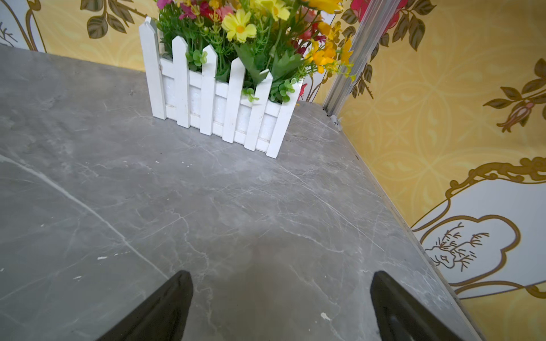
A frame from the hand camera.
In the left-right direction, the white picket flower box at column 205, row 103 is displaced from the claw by 11 centimeters left.
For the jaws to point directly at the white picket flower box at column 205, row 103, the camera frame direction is up.
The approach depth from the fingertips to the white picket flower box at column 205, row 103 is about 23 centimeters.
